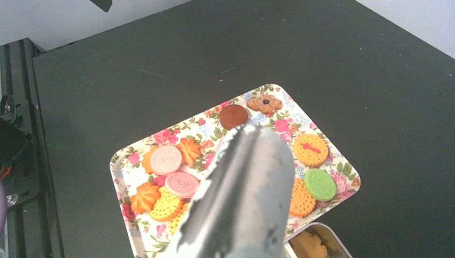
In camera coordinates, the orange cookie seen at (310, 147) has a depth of 32.9 cm.
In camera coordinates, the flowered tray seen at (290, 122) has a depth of 37.0 cm.
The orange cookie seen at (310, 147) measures 4.7 cm across.
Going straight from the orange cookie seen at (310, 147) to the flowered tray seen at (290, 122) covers 5.8 cm.
